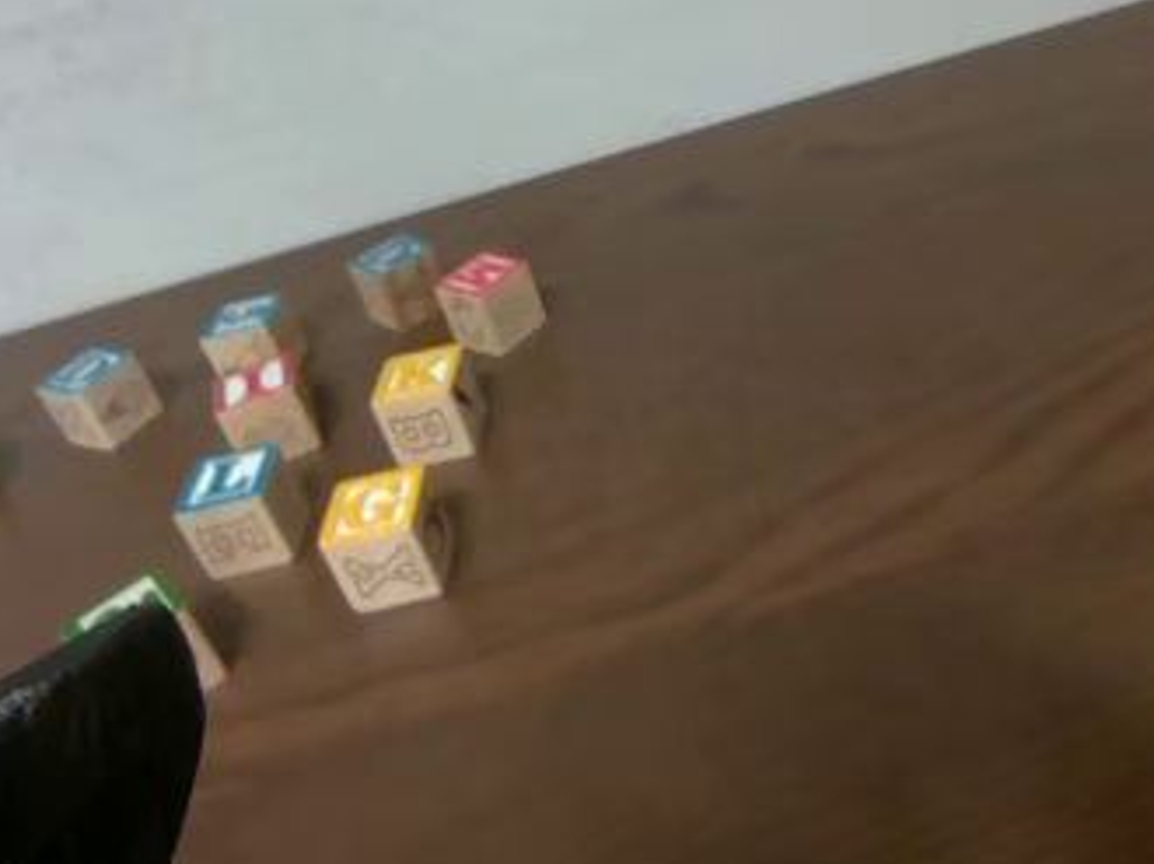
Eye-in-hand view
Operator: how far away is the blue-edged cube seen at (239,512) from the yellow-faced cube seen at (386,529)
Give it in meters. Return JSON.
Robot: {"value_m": 0.066}
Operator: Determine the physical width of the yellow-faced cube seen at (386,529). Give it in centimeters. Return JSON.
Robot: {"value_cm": 3.9}
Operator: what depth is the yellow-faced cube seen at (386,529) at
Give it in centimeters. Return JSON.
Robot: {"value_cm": 34.7}
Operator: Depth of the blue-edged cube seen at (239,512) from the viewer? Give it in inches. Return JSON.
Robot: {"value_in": 14.8}
